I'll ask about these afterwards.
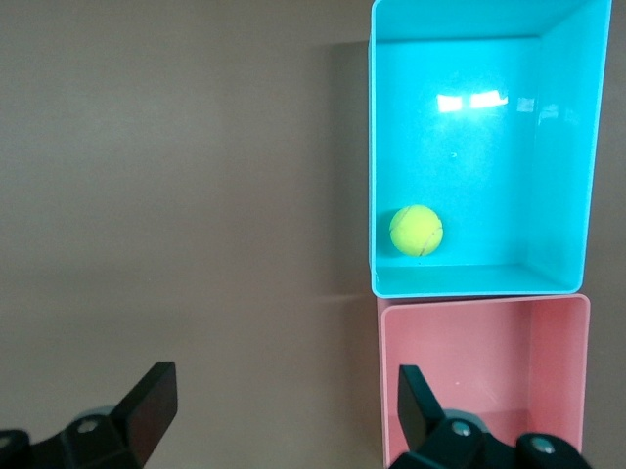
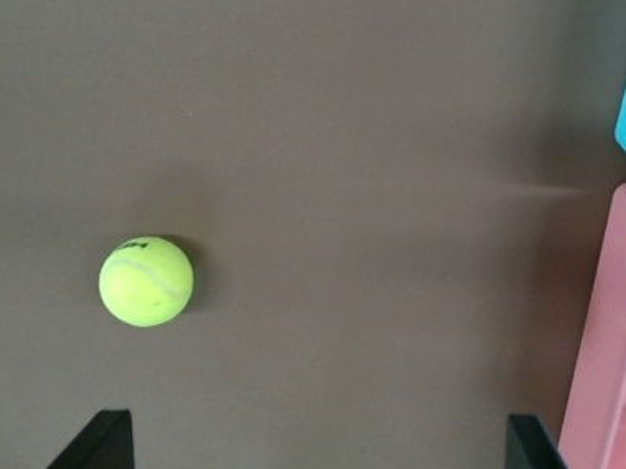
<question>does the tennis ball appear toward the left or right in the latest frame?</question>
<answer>left</answer>
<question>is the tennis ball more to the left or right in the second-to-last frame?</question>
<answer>right</answer>
